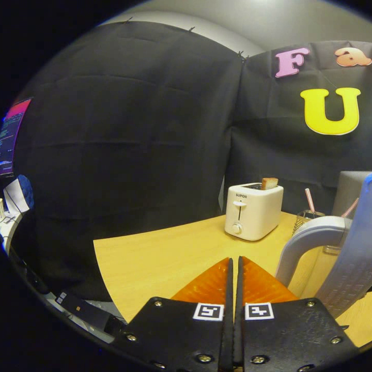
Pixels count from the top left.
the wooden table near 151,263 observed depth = 34 centimetres
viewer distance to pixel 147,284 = 27 centimetres
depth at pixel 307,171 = 60 centimetres
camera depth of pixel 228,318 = 6 centimetres
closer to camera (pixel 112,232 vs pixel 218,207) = Pixel 112,232
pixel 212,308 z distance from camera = 6 centimetres
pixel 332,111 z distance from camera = 46 centimetres
